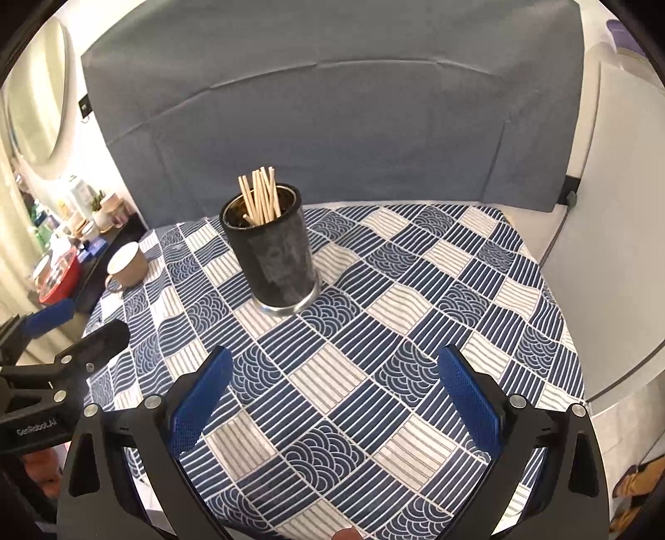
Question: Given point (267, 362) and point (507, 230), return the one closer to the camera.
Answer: The nearer one is point (267, 362).

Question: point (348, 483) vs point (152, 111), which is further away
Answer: Farther: point (152, 111)

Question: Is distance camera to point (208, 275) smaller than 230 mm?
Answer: no

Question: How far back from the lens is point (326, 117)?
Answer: The camera is 406 mm from point (326, 117).

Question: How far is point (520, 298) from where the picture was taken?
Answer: Approximately 345 mm.

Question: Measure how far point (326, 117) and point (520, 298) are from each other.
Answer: Roughly 471 mm in a straight line.

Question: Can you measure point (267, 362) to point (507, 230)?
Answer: I'd say 533 mm.

